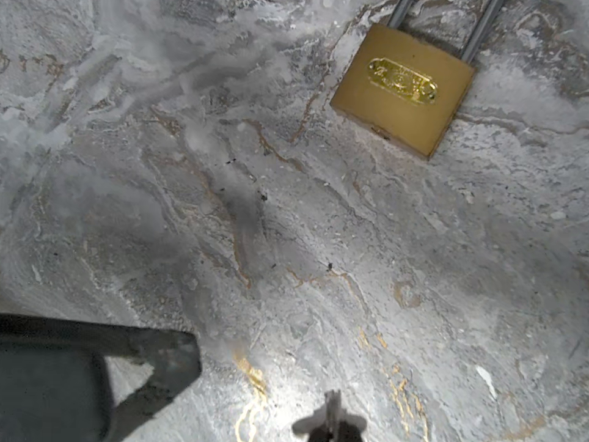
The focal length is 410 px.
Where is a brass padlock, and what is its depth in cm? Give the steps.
Pixel: (405, 83)
Endpoints: (398, 3), (479, 46)
Span in pixels = sqrt((479 - 398)^2 + (46 - 3)^2) = 92 px
Physical span ≈ 4.8 cm
Distance = focal length * physical span / span in pixels = 410 * 4.8 / 92 = 21.4 cm
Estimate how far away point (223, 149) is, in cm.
23.2
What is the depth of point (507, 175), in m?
0.20
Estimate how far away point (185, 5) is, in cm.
24.7
